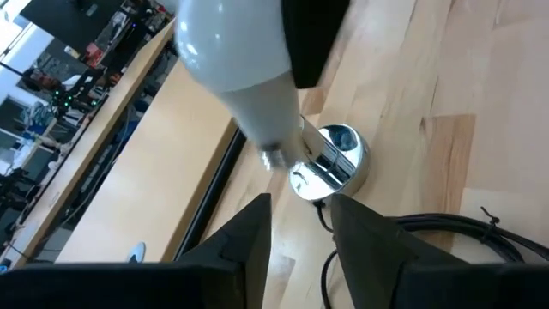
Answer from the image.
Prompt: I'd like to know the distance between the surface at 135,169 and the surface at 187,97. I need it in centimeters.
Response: Looks like 26.9 cm.

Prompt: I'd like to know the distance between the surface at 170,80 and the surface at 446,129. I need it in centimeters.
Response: Looks like 108.7 cm.

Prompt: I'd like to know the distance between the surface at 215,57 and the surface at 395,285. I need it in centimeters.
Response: Looks like 7.0 cm.

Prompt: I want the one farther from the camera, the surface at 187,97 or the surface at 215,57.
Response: The surface at 187,97 is further.

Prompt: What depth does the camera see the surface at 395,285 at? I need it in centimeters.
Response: The surface at 395,285 sits about 6.0 cm away.

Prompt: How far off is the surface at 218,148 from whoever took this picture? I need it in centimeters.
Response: 53.4 cm, roughly.

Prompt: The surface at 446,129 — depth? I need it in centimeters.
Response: 25.2 cm or so.

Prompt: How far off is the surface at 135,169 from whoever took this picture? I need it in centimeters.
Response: Around 83.4 cm.

